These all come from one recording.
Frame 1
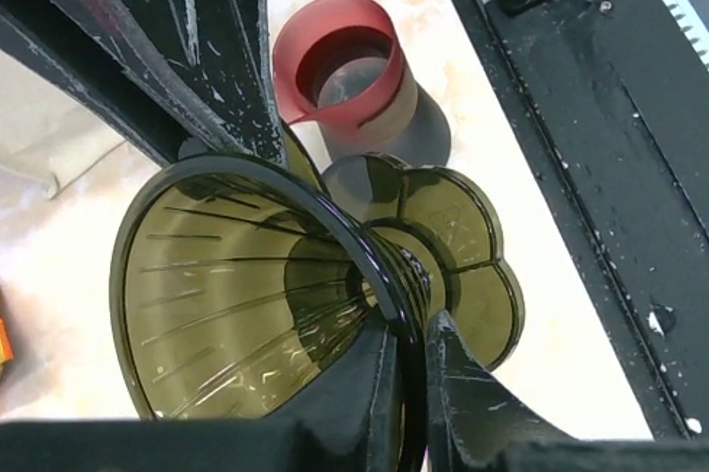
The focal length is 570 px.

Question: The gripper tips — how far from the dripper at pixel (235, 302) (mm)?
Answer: Roughly 67 millimetres.

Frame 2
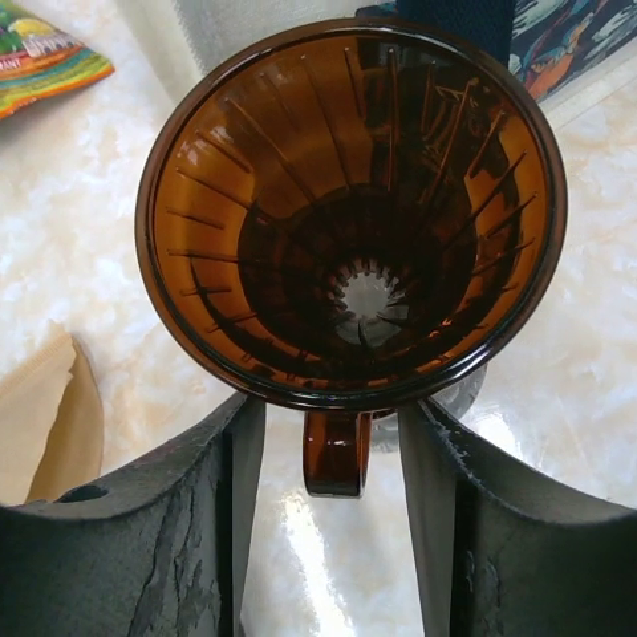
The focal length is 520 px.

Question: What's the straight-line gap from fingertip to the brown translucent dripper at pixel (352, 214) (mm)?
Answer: Roughly 65 millimetres.

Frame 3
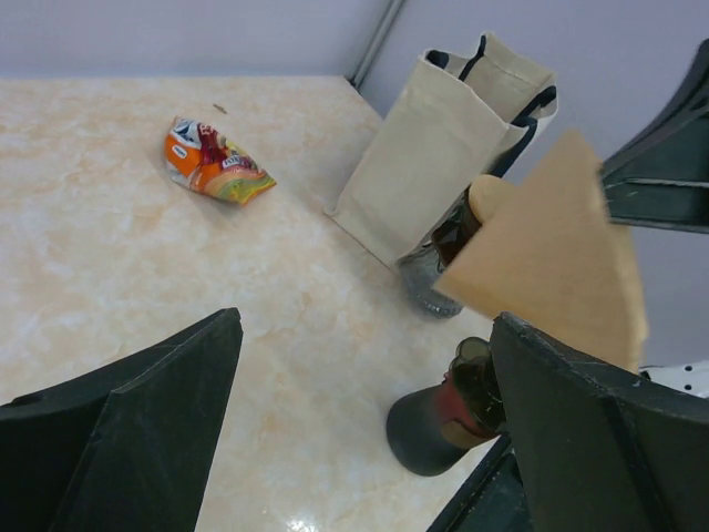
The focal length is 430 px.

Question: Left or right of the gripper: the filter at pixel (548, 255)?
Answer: Right.

